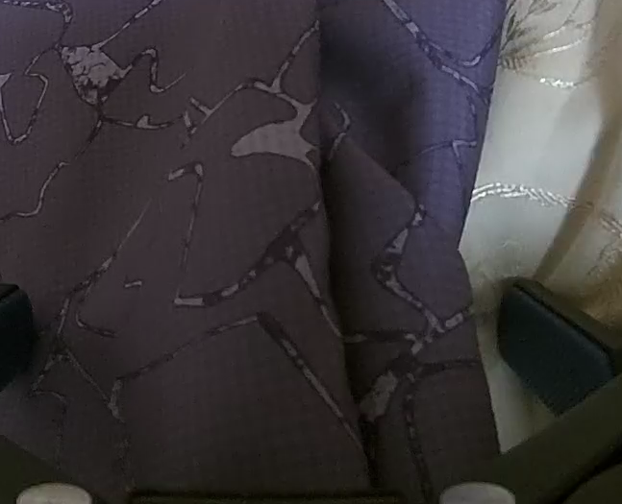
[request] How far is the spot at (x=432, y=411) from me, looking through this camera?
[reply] 101 mm
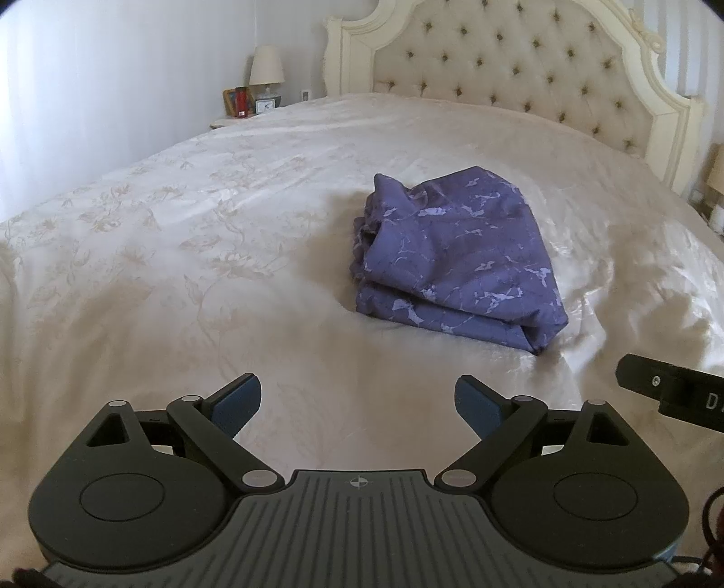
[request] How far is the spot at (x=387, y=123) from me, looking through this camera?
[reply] 967 mm
